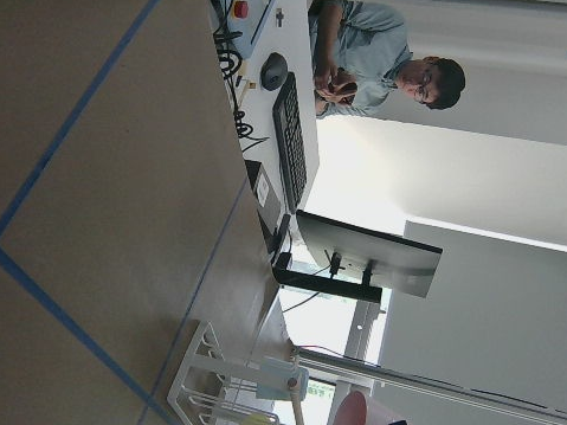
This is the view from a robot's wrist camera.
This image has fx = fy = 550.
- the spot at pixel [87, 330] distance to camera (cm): 55.7
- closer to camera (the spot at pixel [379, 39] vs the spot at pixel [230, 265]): spot at pixel [230, 265]
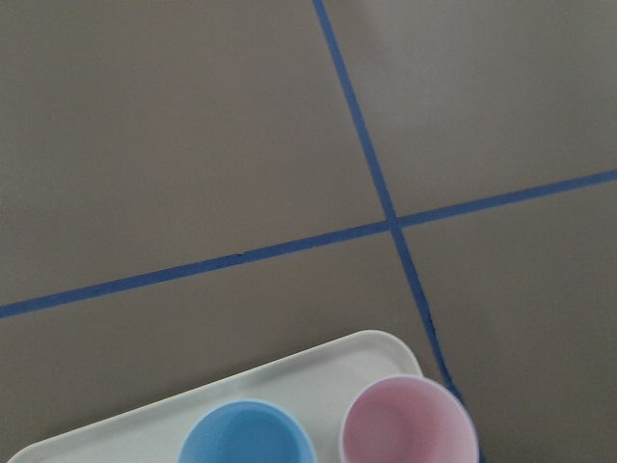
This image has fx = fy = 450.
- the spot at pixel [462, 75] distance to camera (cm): 44.6
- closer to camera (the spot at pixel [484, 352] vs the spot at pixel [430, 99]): spot at pixel [484, 352]
